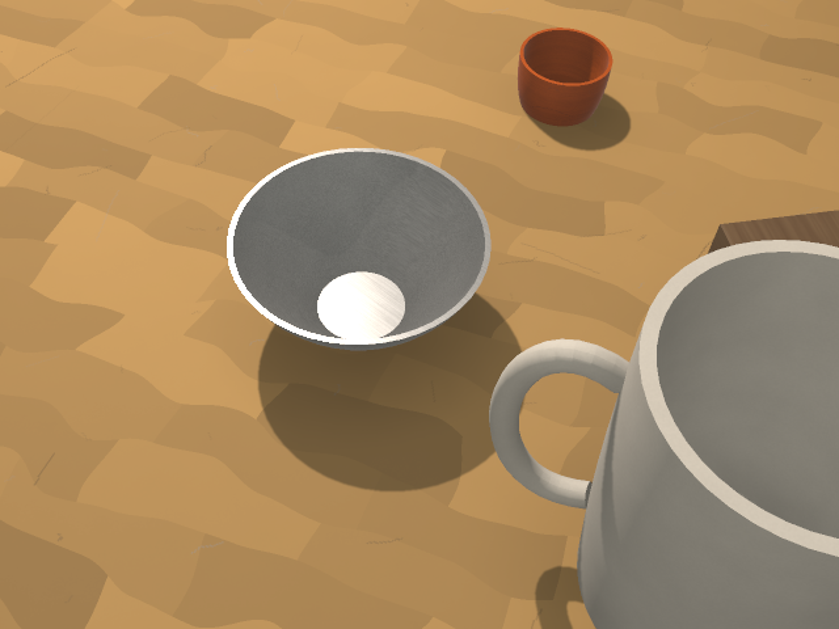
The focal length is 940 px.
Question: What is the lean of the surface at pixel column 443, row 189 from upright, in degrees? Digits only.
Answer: 25

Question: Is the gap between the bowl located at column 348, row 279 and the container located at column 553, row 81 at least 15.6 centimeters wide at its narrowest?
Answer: no

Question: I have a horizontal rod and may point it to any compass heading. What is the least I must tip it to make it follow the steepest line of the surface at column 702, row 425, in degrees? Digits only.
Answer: 86

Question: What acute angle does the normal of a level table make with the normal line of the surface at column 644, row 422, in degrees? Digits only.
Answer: 90

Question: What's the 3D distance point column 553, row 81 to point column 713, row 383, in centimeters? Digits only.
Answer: 21.0

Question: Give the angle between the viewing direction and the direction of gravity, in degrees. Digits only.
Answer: 38

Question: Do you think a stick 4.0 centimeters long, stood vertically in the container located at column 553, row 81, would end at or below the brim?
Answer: no

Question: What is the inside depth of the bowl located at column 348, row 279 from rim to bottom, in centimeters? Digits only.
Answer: 4.5

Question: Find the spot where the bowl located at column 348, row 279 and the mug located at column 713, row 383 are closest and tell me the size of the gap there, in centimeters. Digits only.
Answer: 5.1

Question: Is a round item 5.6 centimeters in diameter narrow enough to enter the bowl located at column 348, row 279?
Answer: yes

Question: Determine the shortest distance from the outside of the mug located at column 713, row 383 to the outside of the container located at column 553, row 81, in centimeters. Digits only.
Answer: 20.0

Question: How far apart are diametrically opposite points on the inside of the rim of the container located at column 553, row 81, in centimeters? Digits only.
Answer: 4.5

